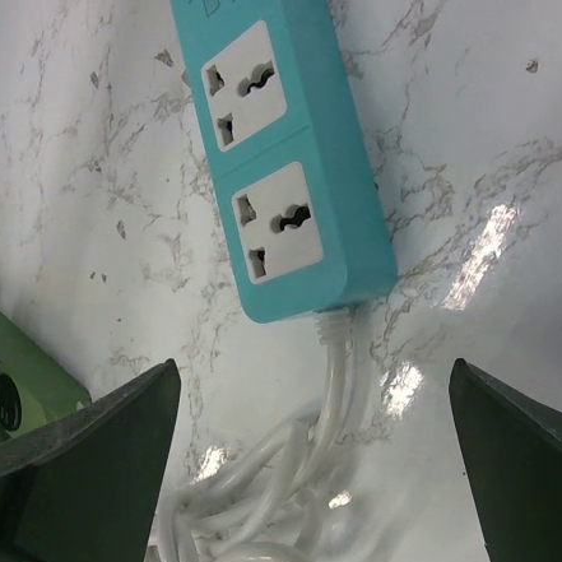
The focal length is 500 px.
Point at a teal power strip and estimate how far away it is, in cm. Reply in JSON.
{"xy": [298, 198], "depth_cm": 16.1}
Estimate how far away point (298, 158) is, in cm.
15.9
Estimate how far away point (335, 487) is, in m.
0.20
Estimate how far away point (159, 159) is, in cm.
24.8
